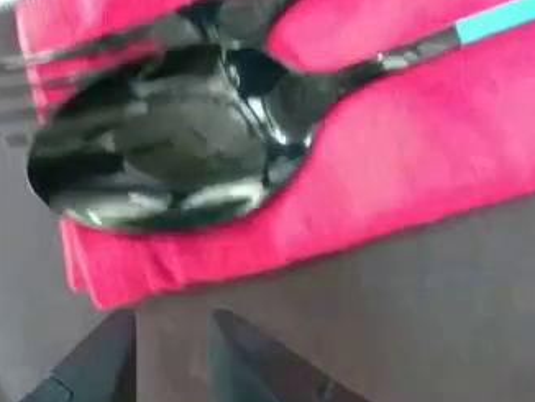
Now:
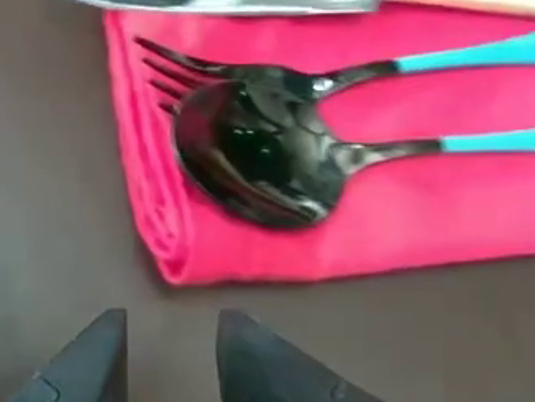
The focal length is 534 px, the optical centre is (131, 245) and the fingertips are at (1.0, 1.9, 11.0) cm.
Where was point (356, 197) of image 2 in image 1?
[329, 146]
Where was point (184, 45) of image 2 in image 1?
[81, 25]
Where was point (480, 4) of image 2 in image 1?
out of view
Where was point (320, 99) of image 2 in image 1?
[268, 25]
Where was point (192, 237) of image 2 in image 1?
[88, 268]
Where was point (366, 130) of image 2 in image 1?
[342, 45]
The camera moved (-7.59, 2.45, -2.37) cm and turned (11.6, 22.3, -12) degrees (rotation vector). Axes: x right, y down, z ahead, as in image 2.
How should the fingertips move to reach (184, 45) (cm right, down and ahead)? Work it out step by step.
In image 1: (81, 25)
Lens distortion: small
Without the rotation = (81, 25) rotated by (-11.6, -22.3, 12) degrees = (-96, 100)
Disparity in x = -96 - 184 = -280 px
Pixels from centre = -96 - 131 = -227 px
Depth = (focal length * move right - pixels from centre * move ahead) / disparity = (534 * (-7.59) - (-227) * (-2.37)) / (-280) = (-4053.06 - 537.99) / (-280) = -4591.05 / (-280) = 16.4 cm
Right of the camera = (x - centre x) * depth / focal length = (184 - 131) * 16.4 / 534 = 1.6 cm
Down from the camera = (y - centre y) * depth / focal length = (45 - 245) * 16.4 / 534 = -6.1 cm
Offset = (right, down, depth) - fingertips = (1.6, -6.1, 16.4) - (1.0, 1.9, 11.0) = (0.6, -8.0, 5.4) cm
Between the fingers? no
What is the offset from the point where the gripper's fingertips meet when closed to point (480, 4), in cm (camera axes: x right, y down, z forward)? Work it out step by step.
In image 1: out of view, so can't triangulate
Depth ≈ 17.7 cm
Right of the camera ≈ 11.7 cm
Down from the camera ≈ -8.1 cm
Offset = (right, down, depth) - fingertips = (11.7, -8.1, 17.7) - (1.0, 1.9, 11.0) = (10.7, -10.0, 6.7) cm
Between the fingers? no
